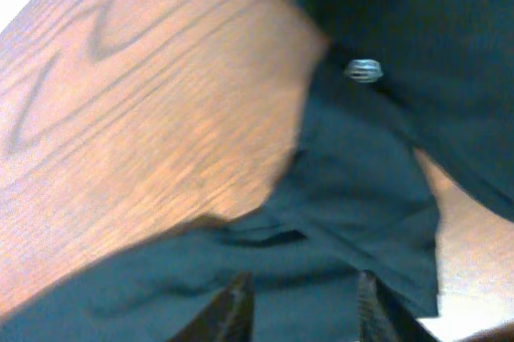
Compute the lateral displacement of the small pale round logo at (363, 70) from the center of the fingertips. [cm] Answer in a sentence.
To line the gripper up with the small pale round logo at (363, 70), it needs to move 3.7cm right.

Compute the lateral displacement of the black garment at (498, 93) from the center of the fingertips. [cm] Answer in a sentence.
To line the gripper up with the black garment at (498, 93), it needs to move 11.3cm right.

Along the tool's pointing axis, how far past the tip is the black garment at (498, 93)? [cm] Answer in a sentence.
Measured along the approach axis, the fingertips are short of the black garment at (498, 93) by 12.1cm.

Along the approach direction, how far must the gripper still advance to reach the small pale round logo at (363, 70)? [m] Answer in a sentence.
The remaining forward travel before the fingers are even with the small pale round logo at (363, 70) is 0.152m.

